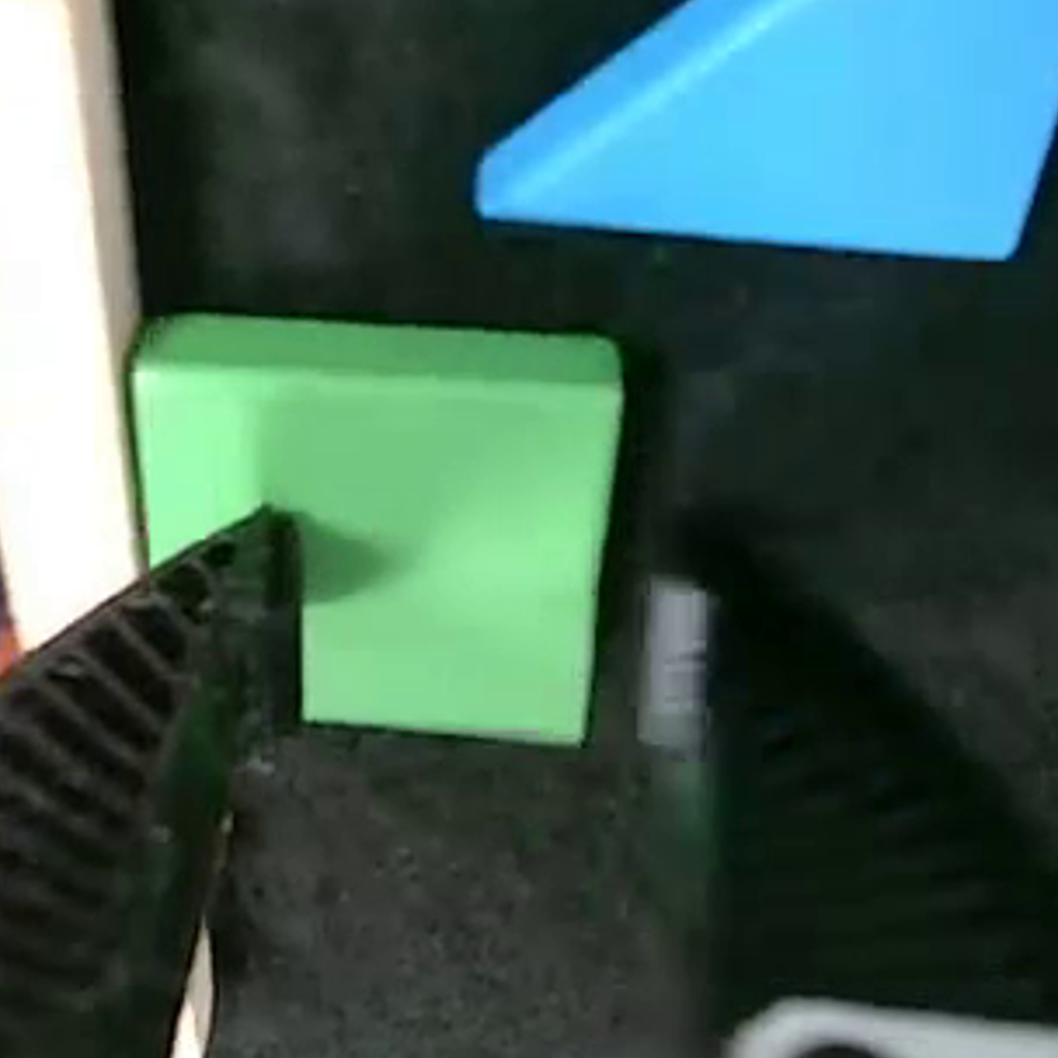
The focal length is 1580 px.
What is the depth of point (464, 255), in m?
0.113
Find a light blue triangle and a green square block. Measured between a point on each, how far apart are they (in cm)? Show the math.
Light blue triangle: pixel (857, 92), depth: about 9.8 cm
Green square block: pixel (440, 461), depth: about 11.8 cm
Difference in the image plane: about 3.5 cm
Depth difference = 11.8 - 9.8 = 2.0 cm
Total distance = sqrt(difference in the image plane^2 + depth difference^2) = sqrt(3.5^2 + 2.0^2) = 4.0 cm
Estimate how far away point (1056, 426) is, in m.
0.120
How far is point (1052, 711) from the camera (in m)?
0.138
